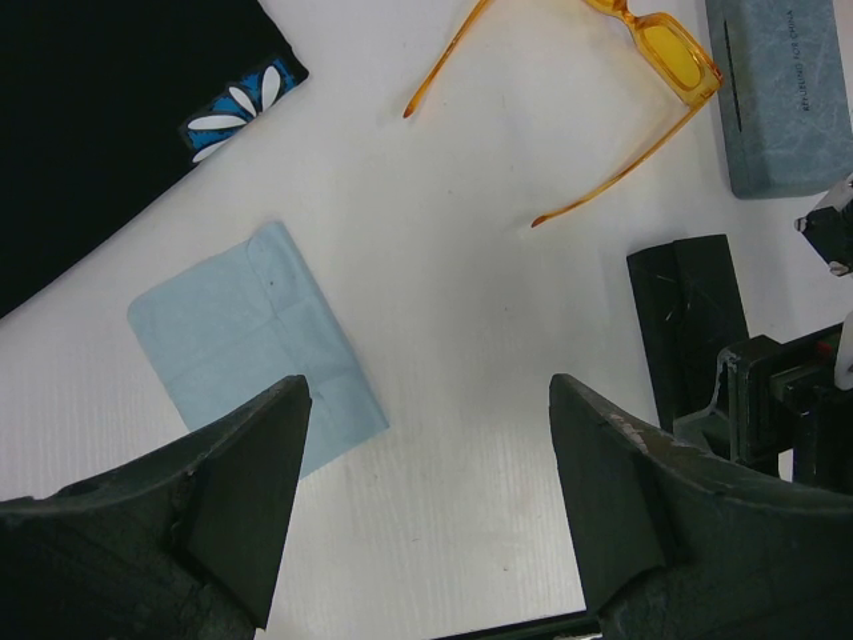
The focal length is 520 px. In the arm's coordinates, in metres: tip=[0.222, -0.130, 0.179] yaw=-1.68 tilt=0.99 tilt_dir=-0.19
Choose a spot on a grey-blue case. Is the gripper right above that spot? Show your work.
Grey-blue case: pixel (777, 54)
Going straight down, the gripper lands at: (394, 381)
Error right in the picture ≈ 0.239 m
Error up in the picture ≈ 0.203 m
Picture right, in the arm's axes = (cos(yaw), sin(yaw)) = (cos(-1.68), sin(-1.68)) = (-0.109, -0.994)
Picture up, in the arm's axes = (-sin(yaw), cos(yaw)) = (0.994, -0.109)
Move = error right × picture right + error up × picture up = 0.239 × (-0.109, -0.994) + 0.203 × (0.994, -0.109) = (0.176, -0.260) m
Goal = tip + move = (0.222, -0.130) + (0.176, -0.260) = (0.398, -0.390) m
Distance to move = √(0.176² + (-0.260)²) = 0.314 m
Lined up (within 0.02 m)? 0.314 ≥ 0.02, so no
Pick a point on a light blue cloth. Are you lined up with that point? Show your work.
Light blue cloth: pixel (244, 320)
Going straight down, the gripper lands at: (394, 381)
Error right in the picture ≈ -0.088 m
Error up in the picture ≈ 0.036 m
Picture right, in the arm's axes = (cos(yaw), sin(yaw)) = (cos(-1.68), sin(-1.68)) = (-0.109, -0.994)
Picture up, in the arm's axes = (-sin(yaw), cos(yaw)) = (0.994, -0.109)
Move = error right × picture right + error up × picture up = -0.088 × (-0.109, -0.994) + 0.036 × (0.994, -0.109) = (0.045, 0.084) m
Goal = tip + move = (0.222, -0.130) + (0.045, 0.084) = (0.267, -0.046) m
Distance to move = √(0.045² + 0.084²) = 0.095 m
Lined up (within 0.02 m)? 0.095 ≥ 0.02, so no
